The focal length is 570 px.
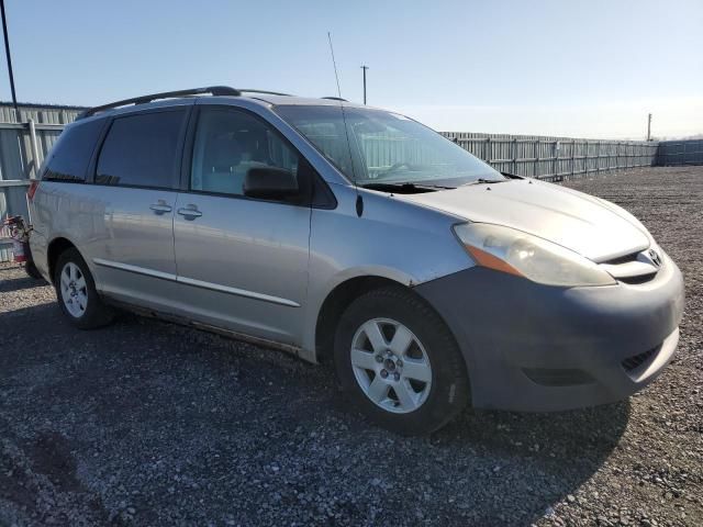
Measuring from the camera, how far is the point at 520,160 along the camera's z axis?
21.7 metres

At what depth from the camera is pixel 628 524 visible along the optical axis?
2281mm

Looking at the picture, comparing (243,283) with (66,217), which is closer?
(243,283)

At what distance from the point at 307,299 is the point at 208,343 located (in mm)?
1675

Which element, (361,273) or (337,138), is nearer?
(361,273)

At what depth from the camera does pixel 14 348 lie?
459cm

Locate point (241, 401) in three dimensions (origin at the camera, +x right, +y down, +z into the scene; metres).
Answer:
(-0.67, 0.84, 3.49)

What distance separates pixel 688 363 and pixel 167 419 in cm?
334

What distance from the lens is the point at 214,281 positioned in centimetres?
363

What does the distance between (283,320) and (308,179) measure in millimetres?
825

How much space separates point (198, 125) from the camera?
12.7ft

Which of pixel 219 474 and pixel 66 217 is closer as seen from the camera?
pixel 219 474

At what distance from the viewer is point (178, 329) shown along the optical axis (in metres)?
4.91

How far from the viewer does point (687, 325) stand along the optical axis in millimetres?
4527

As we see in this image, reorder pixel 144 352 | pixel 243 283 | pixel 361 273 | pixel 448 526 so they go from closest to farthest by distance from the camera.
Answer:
pixel 448 526 → pixel 361 273 → pixel 243 283 → pixel 144 352

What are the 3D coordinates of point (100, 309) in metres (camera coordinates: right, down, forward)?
(-2.12, 0.38, 4.81)

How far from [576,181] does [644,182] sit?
9.67ft

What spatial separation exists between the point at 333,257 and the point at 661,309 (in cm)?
162

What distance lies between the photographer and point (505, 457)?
9.16ft

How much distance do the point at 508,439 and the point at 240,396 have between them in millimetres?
1618

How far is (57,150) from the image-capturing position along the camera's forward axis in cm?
511

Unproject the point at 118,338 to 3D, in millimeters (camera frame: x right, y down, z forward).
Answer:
(-1928, 621, 4715)

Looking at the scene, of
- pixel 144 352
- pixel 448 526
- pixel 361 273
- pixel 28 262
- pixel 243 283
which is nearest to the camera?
pixel 448 526
